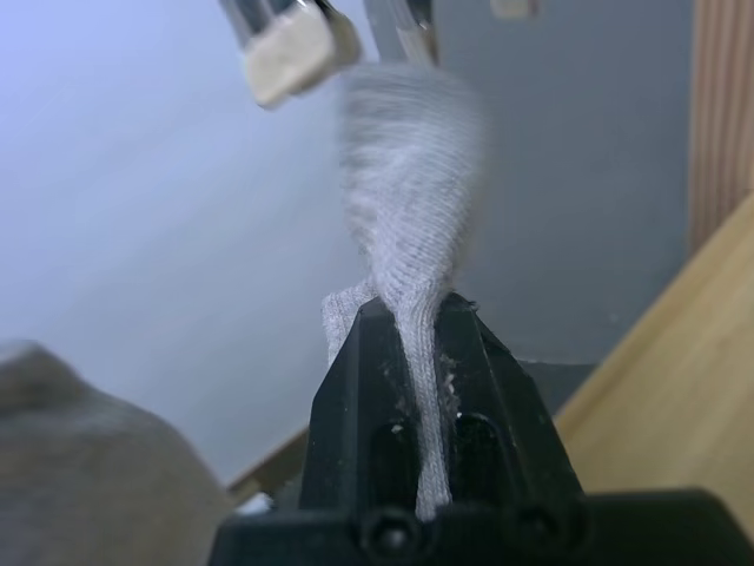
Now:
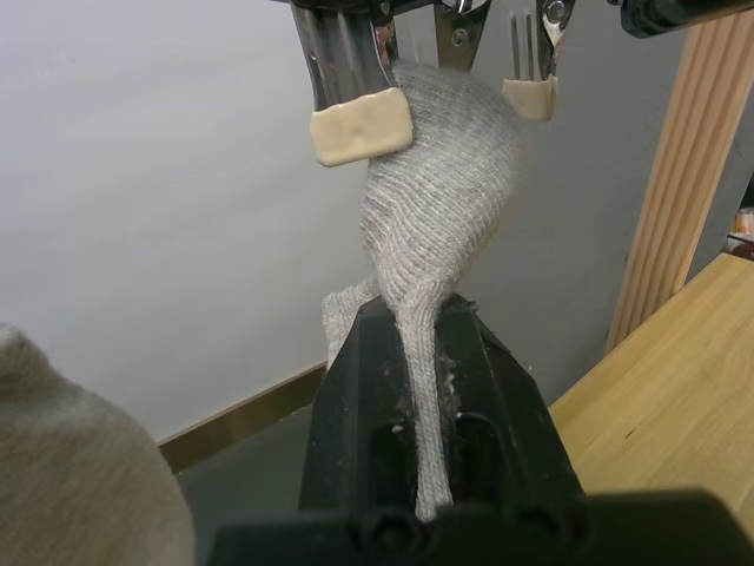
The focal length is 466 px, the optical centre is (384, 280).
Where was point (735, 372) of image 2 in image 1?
out of view
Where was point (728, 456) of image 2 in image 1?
out of view
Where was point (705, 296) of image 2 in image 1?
out of view
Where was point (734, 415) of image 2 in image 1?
out of view
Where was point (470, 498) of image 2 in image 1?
on the gripper
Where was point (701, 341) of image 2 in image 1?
out of view
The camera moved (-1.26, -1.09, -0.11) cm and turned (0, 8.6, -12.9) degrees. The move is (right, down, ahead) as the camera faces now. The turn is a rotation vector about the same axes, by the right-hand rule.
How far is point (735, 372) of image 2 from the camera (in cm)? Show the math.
Same point in image 1: out of view, so can't triangulate
Depth ≈ 34.6 cm
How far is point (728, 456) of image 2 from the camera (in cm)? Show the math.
Same point in image 1: out of view, so can't triangulate
Depth ≈ 28.6 cm
